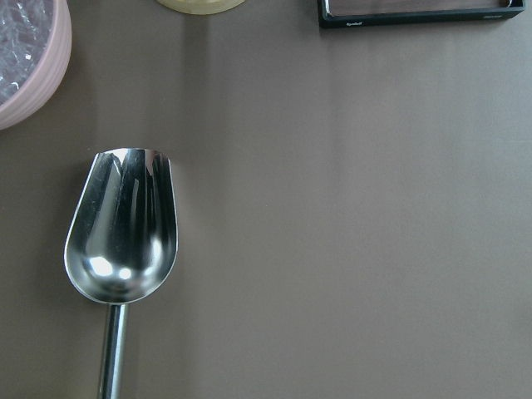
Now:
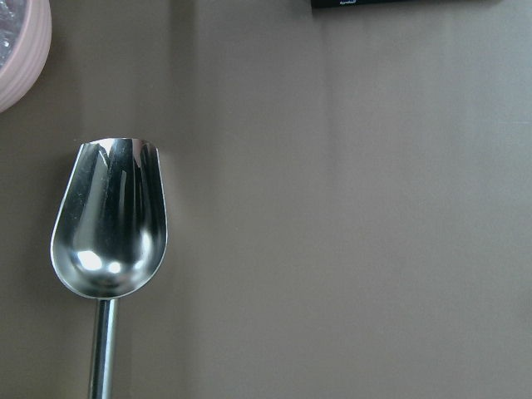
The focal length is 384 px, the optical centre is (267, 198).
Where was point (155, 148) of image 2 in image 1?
[167, 158]
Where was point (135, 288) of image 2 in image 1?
[145, 293]
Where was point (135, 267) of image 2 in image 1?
[145, 273]
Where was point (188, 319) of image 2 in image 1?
[194, 325]
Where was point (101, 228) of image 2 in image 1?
[113, 235]
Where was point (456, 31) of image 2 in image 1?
[457, 53]
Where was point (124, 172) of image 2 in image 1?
[136, 181]
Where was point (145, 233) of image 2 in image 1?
[155, 240]
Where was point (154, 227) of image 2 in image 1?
[164, 235]
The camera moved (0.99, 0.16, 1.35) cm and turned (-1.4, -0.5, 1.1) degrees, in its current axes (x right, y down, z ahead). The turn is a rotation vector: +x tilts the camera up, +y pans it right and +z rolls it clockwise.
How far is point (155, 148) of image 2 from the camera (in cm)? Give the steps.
Match in image 1: (167, 158)
Lens distortion: small
With the camera's turn undone = (167, 158) rotated by (1.4, 0.5, -1.1) degrees = (169, 150)
Disparity in x = 169 - 155 = 14 px
Pixels from centre = 169 - 267 = -98 px
Depth = (focal length * move right - pixels from centre * move ahead) / disparity = (384 * 0.99 - (-98) * 1.35) / 14 = (380.16 - (-132.3)) / 14 = 512.46 / 14 = 36.6 cm
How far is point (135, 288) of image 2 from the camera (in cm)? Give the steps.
Match in image 1: (145, 293)
Lens distortion: small
With the camera's turn undone = (145, 293) rotated by (1.4, 0.5, -1.1) degrees = (151, 285)
Disparity in x = 151 - 135 = 16 px
Pixels from centre = 151 - 267 = -116 px
Depth = (focal length * move right - pixels from centre * move ahead) / disparity = (384 * 0.99 - (-116) * 1.35) / 16 = (380.16 - (-156.6)) / 16 = 536.76 / 16 = 33.5 cm
